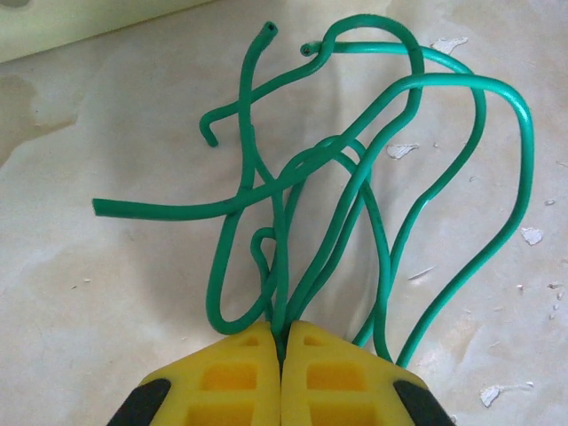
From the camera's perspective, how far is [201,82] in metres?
0.12

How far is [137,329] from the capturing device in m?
0.09

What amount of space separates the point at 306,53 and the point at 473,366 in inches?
4.54

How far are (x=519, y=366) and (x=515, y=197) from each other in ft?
0.18

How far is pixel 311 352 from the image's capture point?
0.244 ft

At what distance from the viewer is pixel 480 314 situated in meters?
0.11

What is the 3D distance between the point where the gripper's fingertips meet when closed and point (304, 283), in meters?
0.02

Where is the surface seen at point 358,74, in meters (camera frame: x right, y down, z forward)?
(0.029, -0.051, 0.126)

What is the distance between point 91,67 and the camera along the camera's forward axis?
110 mm

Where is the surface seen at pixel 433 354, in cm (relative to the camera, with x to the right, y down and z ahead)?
(4.7, 4.2, 10.4)

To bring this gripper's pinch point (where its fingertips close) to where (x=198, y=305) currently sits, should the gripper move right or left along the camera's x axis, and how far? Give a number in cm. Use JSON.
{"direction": "left", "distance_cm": 2.3}

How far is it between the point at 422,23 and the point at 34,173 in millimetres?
148

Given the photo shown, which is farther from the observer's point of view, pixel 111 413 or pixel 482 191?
pixel 482 191

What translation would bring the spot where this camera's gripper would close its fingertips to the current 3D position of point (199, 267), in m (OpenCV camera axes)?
(-0.023, -0.019, 0.007)

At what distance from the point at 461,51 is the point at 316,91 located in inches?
2.55

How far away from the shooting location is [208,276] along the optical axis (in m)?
0.10

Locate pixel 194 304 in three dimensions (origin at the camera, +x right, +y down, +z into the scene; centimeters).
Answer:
(-2.3, 2.5, 9.8)

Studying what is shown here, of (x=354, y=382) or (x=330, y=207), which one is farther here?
(x=330, y=207)

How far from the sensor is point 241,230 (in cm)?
10.5

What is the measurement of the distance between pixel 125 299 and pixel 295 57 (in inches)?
3.81

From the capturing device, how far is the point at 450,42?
5.38 inches

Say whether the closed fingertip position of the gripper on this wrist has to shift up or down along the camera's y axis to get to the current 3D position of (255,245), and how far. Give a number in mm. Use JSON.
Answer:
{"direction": "up", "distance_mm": 26}

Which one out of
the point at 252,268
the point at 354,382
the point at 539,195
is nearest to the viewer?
the point at 354,382

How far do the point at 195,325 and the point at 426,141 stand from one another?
9.8cm

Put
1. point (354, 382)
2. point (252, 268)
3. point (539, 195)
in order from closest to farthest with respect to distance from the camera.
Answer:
1. point (354, 382)
2. point (252, 268)
3. point (539, 195)

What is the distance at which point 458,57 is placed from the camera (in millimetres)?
136

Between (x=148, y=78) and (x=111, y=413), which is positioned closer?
(x=111, y=413)
